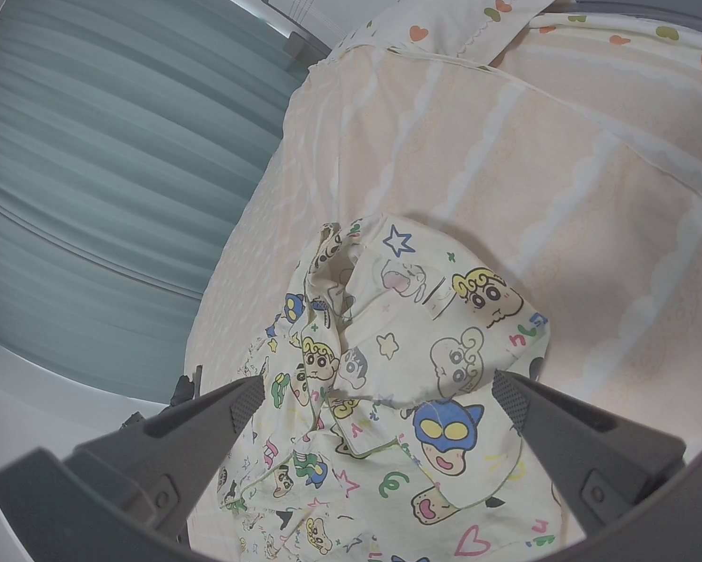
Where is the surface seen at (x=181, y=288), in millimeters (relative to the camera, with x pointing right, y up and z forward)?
(-1209, -73, 1564)

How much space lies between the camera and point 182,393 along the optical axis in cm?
87.5

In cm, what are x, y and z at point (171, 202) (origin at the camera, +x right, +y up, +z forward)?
(-109.2, 44.5, 124.6)

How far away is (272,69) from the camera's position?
1.064 meters

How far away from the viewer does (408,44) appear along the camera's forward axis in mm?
191

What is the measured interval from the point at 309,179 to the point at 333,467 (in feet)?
1.187

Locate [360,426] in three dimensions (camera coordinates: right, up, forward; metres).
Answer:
(0.006, -0.121, 0.189)

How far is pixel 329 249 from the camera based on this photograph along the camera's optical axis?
0.204 meters

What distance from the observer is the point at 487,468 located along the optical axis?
10.3 cm

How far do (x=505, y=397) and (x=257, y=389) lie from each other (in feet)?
0.319

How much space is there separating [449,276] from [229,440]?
153mm

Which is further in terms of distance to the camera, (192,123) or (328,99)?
(192,123)

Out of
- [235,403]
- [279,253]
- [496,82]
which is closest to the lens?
[235,403]

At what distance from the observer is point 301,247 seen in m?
0.399

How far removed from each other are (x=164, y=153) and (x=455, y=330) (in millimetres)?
1634

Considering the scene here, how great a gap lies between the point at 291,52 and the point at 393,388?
156.4 cm

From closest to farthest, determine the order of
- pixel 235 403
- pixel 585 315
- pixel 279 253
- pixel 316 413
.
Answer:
pixel 235 403 → pixel 585 315 → pixel 316 413 → pixel 279 253

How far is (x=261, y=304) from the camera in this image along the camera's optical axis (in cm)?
49.5

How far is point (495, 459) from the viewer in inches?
4.02

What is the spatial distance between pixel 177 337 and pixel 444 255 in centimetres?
221.0

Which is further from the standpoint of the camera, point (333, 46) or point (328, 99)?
point (333, 46)

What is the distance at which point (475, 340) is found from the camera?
0.144 m

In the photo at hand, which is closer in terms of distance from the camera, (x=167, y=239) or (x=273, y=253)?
(x=273, y=253)
